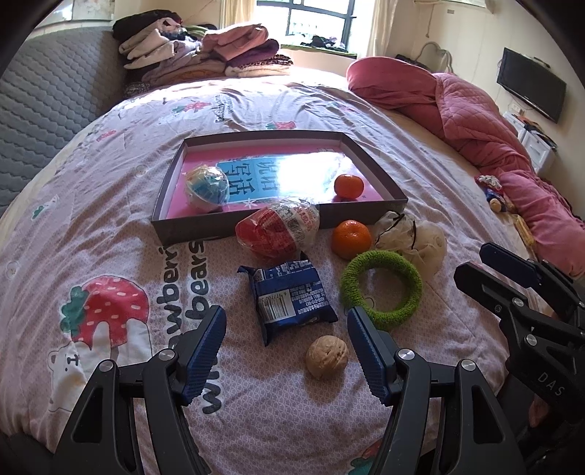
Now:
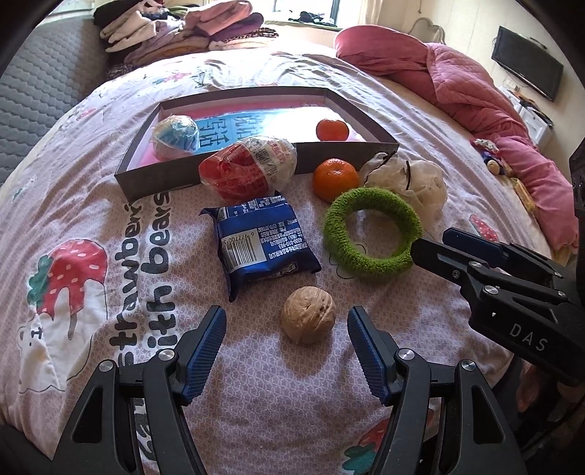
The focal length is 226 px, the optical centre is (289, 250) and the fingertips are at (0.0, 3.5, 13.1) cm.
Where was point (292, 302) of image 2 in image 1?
[316, 349]
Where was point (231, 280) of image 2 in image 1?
[267, 330]
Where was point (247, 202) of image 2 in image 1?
[280, 265]
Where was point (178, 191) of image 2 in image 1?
[212, 242]
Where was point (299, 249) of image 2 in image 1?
[322, 306]
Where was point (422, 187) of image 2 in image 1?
[425, 246]
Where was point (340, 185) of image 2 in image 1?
[355, 245]
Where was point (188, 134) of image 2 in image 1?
[220, 189]
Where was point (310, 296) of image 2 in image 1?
[330, 344]
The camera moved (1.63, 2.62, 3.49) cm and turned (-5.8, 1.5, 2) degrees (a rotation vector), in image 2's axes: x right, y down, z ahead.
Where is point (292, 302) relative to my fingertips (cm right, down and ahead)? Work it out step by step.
Same point in image 1: (316, 349)
Lens distortion: too large to triangulate
Estimated depth ≈ 12.9 cm
Right of the camera = (x - centre x) * depth / focal length = (292 - 289) * 12.9 / 226 = 0.2 cm
Down from the camera = (y - centre y) * depth / focal length = (302 - 250) * 12.9 / 226 = 3.0 cm
From the fingertips = (right, down, depth) - fingertips = (0.2, 3.0, 12.9) - (0.0, 3.5, 13.1) = (0.2, -0.5, -0.2) cm
If I closed now, would that point be between the fingertips? yes
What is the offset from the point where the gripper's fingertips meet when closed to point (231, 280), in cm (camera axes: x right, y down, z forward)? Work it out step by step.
Same point in image 1: (267, 330)
Lens distortion: small
With the camera's turn undone = (267, 330) rotated by (5.8, -1.5, -2) degrees = (264, 306)
Shift in x = 264 - 231 = 33 px
Pixels from centre = 264 - 289 = -25 px
Depth = (focal length * move right - pixels from centre * move ahead) / shift = (226 * 1.63 - (-25) * 3.49) / 33 = (368.38 - (-87.25)) / 33 = 455.63 / 33 = 13.8 cm
Right of the camera = (x - centre x) * depth / focal length = (231 - 289) * 13.8 / 226 = -3.5 cm
Down from the camera = (y - centre y) * depth / focal length = (280 - 250) * 13.8 / 226 = 1.8 cm
From the fingertips = (right, down, depth) - fingertips = (-3.5, 1.8, 13.8) - (0.0, 3.5, 13.1) = (-3.5, -1.7, 0.7) cm
If I closed now, would that point be between the fingertips? maybe
